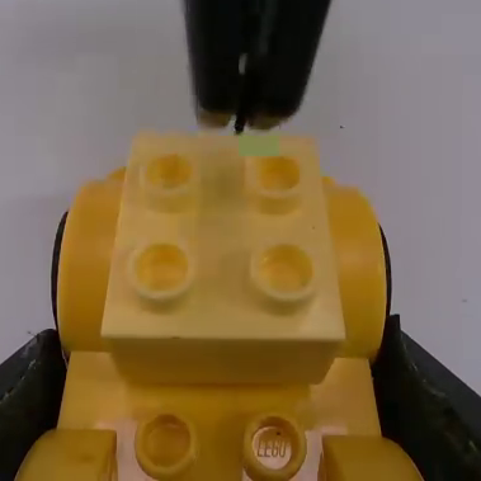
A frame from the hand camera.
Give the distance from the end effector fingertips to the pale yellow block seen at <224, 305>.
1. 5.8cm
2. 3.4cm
2
